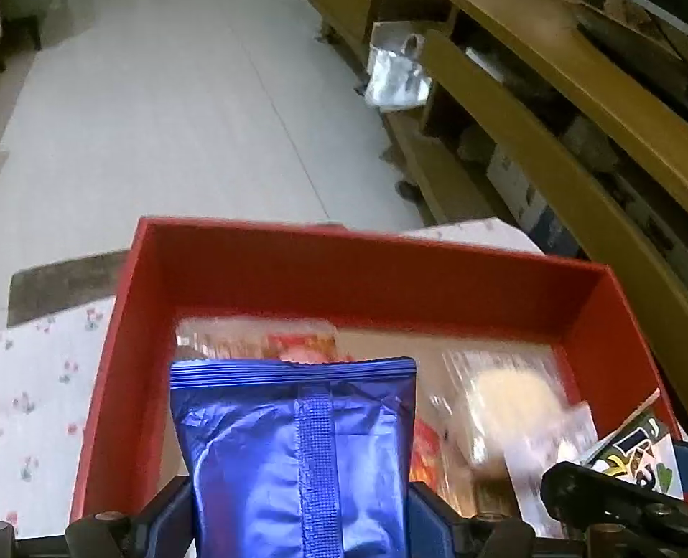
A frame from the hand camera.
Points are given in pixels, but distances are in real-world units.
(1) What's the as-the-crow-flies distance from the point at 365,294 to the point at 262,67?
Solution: around 112.4 centimeters
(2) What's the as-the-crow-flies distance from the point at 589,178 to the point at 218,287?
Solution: around 36.1 centimeters
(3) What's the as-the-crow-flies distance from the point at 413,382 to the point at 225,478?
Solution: around 6.3 centimeters
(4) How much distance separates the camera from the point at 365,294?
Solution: around 31.8 centimeters
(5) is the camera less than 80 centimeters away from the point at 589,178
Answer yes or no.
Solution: yes
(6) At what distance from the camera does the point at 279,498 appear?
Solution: around 13.0 centimeters
